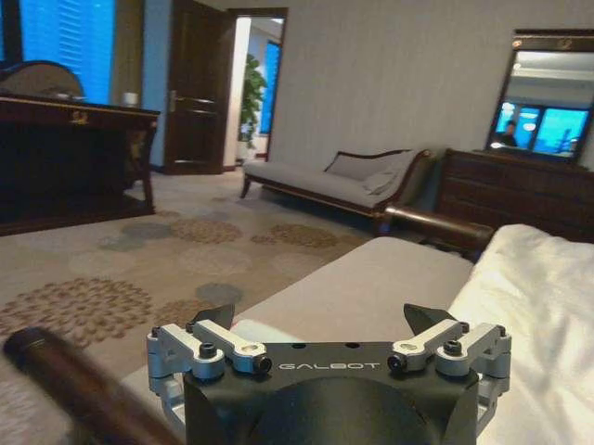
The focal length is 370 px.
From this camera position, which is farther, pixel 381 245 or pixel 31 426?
pixel 381 245

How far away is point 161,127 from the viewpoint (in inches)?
167.78

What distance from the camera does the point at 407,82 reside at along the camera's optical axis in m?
3.528

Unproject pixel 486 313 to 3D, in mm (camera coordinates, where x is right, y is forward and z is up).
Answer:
(328, 639, -152)

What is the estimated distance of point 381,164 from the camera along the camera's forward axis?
3.656 metres

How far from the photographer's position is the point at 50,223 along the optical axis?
2.319 meters

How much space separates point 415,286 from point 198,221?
209.6cm

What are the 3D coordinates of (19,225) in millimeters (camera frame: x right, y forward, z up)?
(-1678, 2177, 11)

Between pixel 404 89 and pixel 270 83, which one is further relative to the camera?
pixel 270 83

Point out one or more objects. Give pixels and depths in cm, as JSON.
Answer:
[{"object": "carpet", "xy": [111, 278], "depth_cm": 185.9}]

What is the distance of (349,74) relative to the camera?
3.818m

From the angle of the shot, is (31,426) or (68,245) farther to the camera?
(68,245)

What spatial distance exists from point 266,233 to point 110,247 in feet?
3.717

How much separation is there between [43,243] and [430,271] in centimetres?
213.3

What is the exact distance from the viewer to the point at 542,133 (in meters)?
3.023

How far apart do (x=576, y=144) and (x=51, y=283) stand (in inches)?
146.62

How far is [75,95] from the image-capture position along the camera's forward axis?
11.149ft

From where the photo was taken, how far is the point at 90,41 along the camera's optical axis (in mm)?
4052
